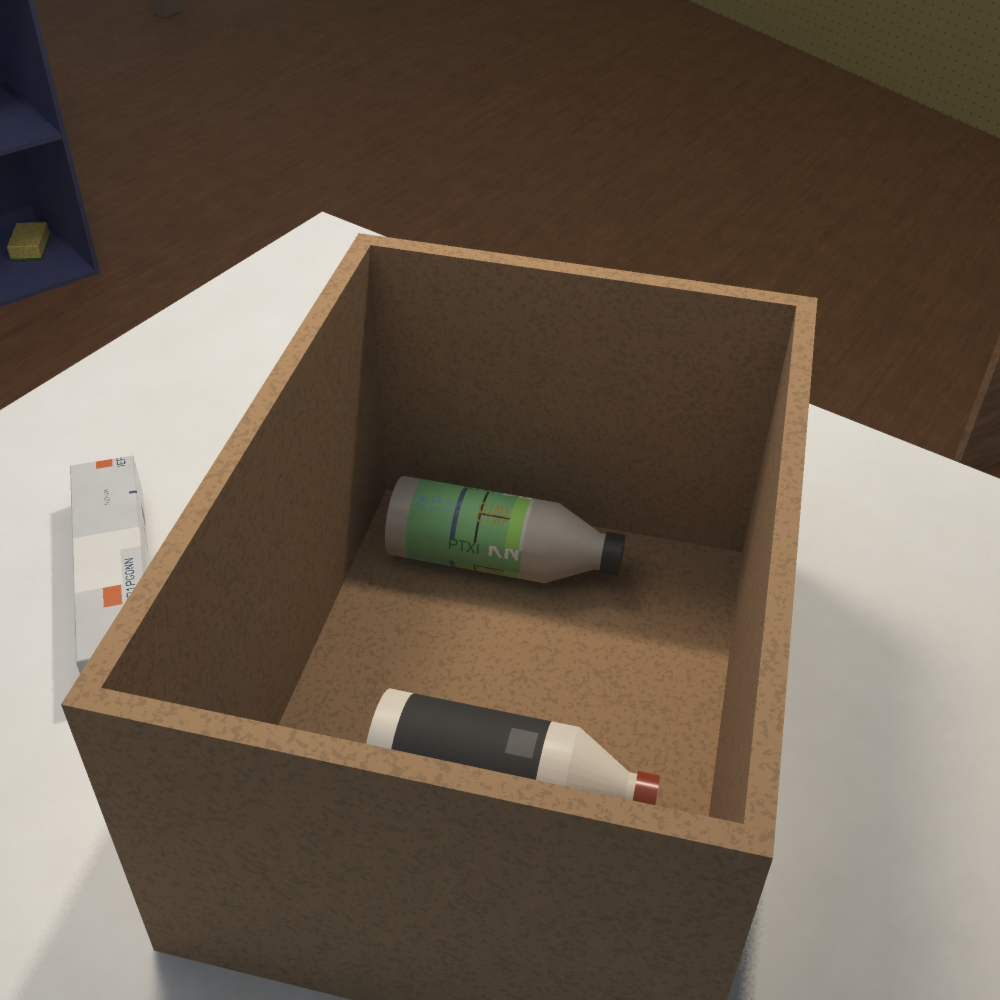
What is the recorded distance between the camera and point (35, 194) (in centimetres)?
273.9

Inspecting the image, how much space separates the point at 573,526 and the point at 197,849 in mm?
360

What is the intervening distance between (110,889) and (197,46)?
3.297 m

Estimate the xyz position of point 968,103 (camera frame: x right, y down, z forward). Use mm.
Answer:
(1251, -1059, 3201)

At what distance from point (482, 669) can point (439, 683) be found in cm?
3.1

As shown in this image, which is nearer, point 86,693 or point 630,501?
point 86,693

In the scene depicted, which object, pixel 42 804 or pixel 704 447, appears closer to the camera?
pixel 42 804

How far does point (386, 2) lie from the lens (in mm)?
3791

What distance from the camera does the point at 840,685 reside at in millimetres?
803

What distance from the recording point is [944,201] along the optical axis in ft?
9.570

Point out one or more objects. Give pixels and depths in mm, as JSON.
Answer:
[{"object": "box", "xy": [105, 546], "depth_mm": 833}]

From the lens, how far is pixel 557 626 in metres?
0.832

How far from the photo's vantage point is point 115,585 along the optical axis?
0.806m

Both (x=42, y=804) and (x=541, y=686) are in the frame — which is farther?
(x=541, y=686)

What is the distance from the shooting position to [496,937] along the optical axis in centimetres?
55.7

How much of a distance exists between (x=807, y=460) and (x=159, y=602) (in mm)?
585

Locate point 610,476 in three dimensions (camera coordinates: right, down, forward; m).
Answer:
(0.080, -0.017, 0.869)

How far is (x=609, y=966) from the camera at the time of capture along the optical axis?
550mm
